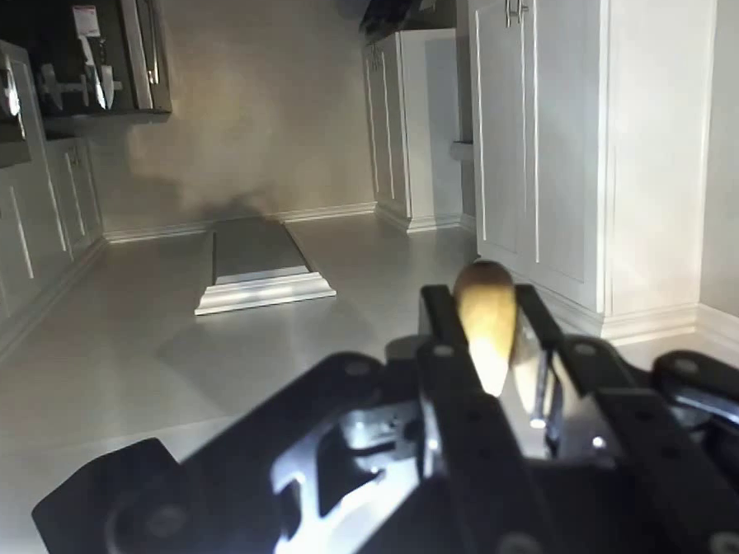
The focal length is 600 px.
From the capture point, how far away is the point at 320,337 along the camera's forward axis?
1868mm

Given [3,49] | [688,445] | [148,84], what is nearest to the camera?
[688,445]

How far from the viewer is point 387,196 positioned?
13.045 ft

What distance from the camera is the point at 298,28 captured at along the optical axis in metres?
4.00

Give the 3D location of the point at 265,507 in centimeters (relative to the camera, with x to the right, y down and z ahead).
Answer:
(-1.8, 3.9, 10.4)

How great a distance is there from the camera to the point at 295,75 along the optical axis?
13.208ft

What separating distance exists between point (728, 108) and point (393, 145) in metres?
2.27

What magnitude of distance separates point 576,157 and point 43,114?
2.42 metres

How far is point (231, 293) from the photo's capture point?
224.0 cm

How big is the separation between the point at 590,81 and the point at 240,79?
108.69 inches

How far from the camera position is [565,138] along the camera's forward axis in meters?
1.87

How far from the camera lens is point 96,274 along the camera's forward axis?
9.783ft

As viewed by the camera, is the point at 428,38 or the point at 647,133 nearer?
the point at 647,133

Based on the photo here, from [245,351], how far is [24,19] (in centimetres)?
210.7

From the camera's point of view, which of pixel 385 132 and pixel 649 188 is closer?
pixel 649 188

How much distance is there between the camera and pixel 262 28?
393.7cm

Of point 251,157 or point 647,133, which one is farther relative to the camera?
point 251,157

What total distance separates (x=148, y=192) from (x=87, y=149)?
1.378ft

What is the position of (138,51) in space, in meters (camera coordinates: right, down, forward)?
(-1.146, -1.119, 3.003)

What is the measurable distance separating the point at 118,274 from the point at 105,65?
3.339 feet

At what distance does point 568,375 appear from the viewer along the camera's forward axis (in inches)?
4.51

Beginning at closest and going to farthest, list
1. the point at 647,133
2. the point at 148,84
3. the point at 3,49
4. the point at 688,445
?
the point at 688,445 → the point at 647,133 → the point at 3,49 → the point at 148,84

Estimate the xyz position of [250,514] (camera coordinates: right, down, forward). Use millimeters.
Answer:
(-20, 39, 100)
